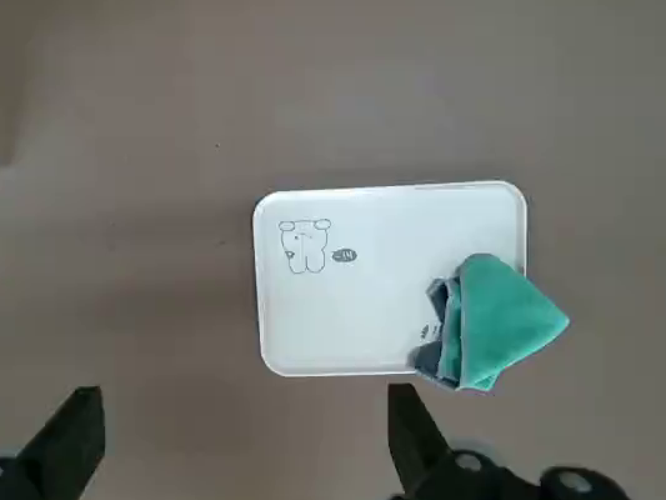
Relative to my fingers, the green cloth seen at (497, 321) is on my right.
Counting only the direction the gripper points, the green cloth is ahead of the jaw tips by 35.3 cm.
